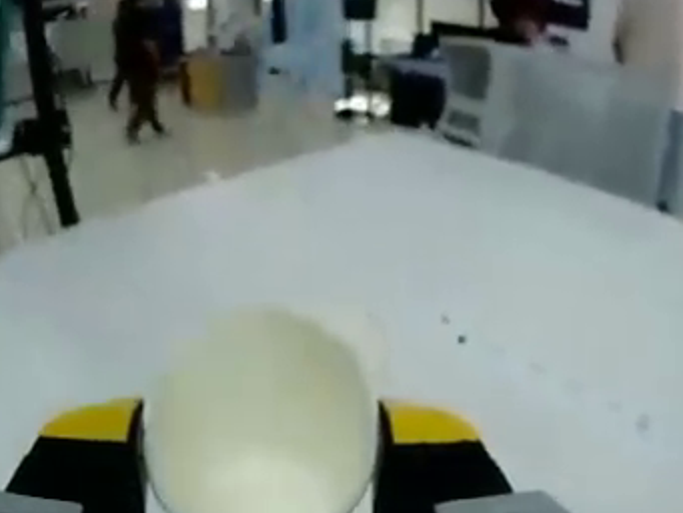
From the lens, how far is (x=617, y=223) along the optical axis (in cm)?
62.9

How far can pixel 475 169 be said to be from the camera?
0.83 m

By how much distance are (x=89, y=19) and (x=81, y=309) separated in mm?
5779

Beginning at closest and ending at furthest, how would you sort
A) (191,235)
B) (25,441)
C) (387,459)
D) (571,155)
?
(387,459) → (25,441) → (191,235) → (571,155)

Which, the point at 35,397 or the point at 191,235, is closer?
the point at 35,397

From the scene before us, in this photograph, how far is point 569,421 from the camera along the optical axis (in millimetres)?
293

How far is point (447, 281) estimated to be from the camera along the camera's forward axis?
469 millimetres

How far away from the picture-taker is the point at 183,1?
177.91 inches

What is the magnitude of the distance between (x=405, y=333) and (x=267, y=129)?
13.538 feet

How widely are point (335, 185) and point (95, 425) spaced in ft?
2.17

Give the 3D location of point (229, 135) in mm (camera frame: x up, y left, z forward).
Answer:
(1206, 1095, 4004)

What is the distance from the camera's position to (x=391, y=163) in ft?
2.76

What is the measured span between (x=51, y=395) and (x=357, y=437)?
30.6 centimetres

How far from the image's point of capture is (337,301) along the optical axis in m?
0.43

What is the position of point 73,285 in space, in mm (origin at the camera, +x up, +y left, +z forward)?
(-39, 301, 415)

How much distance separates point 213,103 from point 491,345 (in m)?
5.07

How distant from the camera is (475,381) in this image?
1.106ft

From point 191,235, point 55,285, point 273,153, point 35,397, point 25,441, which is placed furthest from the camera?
point 273,153

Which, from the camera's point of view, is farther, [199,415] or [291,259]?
[291,259]

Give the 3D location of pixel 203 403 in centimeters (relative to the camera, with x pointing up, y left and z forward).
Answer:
(-3.9, 3.4, 10.1)

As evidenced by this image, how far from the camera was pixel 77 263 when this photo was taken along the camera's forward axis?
45.8 centimetres

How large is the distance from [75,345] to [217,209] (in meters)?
0.33

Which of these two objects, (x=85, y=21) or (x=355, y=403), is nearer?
(x=355, y=403)
